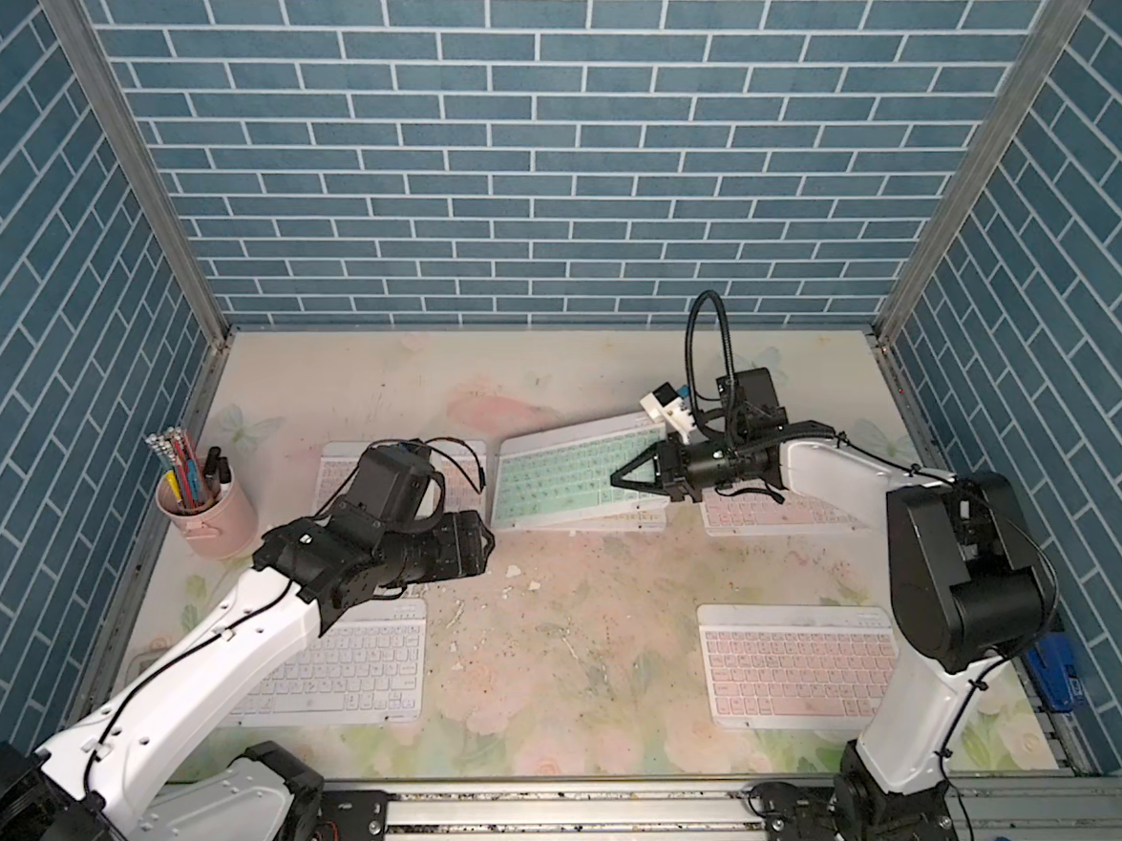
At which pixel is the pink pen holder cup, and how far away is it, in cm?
(225, 529), 90.8 cm
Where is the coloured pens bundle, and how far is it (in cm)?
(194, 486), 88.4 cm
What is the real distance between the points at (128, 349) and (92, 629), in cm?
37.8
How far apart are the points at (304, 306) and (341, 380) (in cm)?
18.1
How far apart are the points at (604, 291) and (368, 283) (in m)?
0.405
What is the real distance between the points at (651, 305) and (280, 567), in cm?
86.1
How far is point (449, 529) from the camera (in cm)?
70.4
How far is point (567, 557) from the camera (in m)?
0.966
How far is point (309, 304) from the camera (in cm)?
124.6
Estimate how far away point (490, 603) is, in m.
0.921
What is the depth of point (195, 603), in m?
0.919
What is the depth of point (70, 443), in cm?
87.1
